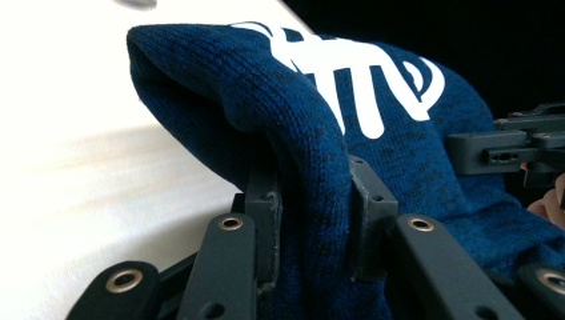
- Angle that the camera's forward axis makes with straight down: 47 degrees
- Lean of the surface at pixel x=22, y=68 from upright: 90 degrees
